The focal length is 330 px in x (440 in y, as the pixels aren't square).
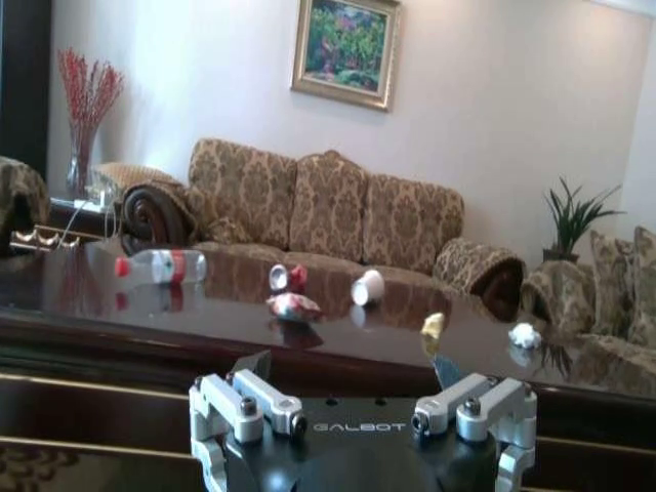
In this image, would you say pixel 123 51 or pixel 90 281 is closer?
pixel 90 281

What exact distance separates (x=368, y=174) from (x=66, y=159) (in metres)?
2.449

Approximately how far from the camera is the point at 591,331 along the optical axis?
1.634 metres

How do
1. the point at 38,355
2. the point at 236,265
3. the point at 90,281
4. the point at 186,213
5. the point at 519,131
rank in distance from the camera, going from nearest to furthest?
the point at 38,355, the point at 90,281, the point at 236,265, the point at 186,213, the point at 519,131

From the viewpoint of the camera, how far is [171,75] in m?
2.689

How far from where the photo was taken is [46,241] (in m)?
1.759

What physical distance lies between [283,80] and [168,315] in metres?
2.377

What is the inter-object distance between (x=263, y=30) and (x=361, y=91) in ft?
2.900

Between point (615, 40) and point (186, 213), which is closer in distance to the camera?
point (186, 213)

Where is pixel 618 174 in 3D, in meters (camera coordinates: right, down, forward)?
(2.652, -0.528, 3.071)

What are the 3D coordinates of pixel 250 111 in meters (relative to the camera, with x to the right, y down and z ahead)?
(-0.677, -0.871, 2.763)

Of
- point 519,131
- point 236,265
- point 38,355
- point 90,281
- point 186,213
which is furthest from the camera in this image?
point 519,131

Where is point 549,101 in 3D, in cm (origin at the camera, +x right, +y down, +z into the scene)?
(194.9, -100.0, 296.8)

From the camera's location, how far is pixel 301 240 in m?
2.484

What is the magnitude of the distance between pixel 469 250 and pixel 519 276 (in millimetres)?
320

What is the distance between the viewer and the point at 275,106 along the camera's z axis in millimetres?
2777

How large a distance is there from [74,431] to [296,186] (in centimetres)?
200.9

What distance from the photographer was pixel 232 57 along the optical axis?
8.927 feet

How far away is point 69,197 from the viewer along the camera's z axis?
230.3cm

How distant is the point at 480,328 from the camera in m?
1.026

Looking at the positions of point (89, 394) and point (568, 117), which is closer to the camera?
point (89, 394)

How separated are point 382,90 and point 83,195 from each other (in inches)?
94.53

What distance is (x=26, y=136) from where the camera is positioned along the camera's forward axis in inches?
96.33
